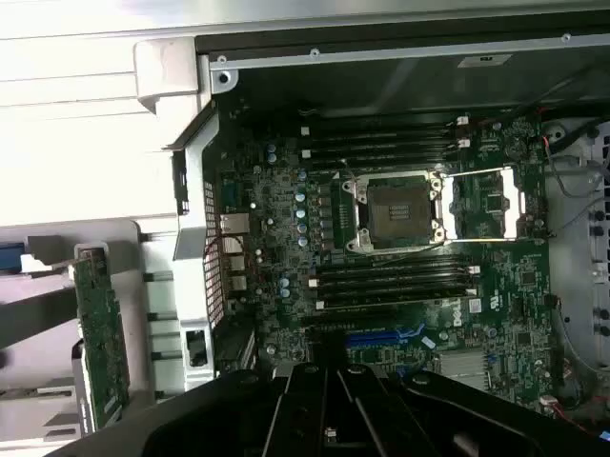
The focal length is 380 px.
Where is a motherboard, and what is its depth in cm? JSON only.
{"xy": [386, 233], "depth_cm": 35.2}
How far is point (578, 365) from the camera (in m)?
0.361
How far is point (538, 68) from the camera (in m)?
0.258
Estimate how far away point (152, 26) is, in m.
0.359
